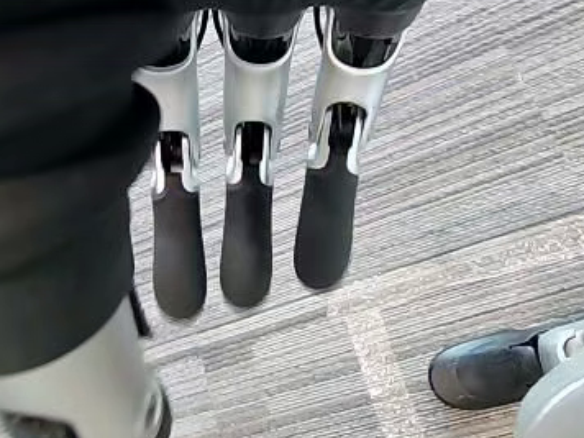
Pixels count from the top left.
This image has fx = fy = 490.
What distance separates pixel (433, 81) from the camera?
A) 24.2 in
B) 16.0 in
A
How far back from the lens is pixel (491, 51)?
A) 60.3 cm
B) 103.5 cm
A
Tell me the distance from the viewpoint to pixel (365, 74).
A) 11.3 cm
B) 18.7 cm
A
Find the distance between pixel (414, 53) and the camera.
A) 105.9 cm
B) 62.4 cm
B
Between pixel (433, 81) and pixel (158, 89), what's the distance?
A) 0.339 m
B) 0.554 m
B
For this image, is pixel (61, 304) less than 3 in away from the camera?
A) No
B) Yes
B
